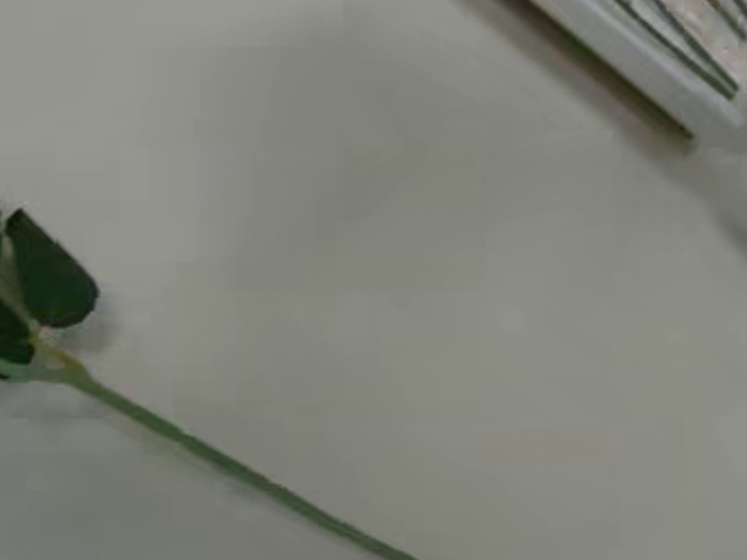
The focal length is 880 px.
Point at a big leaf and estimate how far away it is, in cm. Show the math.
Pixel: (48, 278)
Edge pixels: (11, 245), (82, 316)
Apparent size = sqrt((82 - 11)^2 + (316 - 245)^2) = 100 px
Real size ≈ 3.2 cm
Depth = focal length * real size / apparent size = 880 * 3.2 / 100 = 28.2 cm
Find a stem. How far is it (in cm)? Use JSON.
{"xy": [79, 377], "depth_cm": 28.8}
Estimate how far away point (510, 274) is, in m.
0.452
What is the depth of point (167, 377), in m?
0.324
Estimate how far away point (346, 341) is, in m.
0.374
